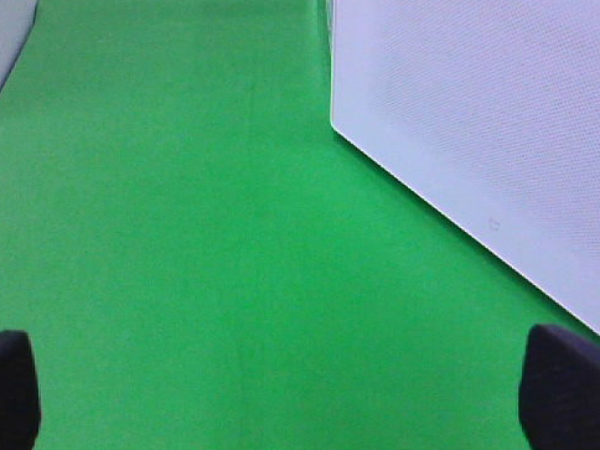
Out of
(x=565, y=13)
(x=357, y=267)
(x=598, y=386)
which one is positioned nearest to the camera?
(x=598, y=386)

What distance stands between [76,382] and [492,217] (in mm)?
301

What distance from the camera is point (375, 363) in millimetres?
396

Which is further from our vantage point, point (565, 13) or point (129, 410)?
point (129, 410)

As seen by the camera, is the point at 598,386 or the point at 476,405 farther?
the point at 476,405

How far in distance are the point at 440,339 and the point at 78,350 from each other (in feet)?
0.80

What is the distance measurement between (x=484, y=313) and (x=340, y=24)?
0.24m

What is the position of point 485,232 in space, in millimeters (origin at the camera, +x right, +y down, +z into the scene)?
(133, 5, 445)

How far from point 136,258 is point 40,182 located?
138 mm

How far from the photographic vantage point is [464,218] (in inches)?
18.00

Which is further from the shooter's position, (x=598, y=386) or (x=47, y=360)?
(x=47, y=360)

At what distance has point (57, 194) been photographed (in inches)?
20.62

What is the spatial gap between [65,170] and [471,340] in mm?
373

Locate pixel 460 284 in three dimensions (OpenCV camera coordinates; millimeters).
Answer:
(113, 42, 436)

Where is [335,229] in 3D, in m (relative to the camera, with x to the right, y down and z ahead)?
(0.028, 0.004, 0.477)

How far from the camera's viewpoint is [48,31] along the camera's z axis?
0.71 metres

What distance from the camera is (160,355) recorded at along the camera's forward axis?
1.339 ft

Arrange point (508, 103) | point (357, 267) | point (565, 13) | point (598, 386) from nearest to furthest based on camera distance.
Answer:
1. point (598, 386)
2. point (565, 13)
3. point (508, 103)
4. point (357, 267)

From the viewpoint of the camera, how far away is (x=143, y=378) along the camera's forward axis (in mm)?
397

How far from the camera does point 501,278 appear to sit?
439mm

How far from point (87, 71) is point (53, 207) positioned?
20.6cm

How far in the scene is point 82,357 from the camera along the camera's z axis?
41.1 cm

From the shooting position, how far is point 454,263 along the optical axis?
0.45 meters
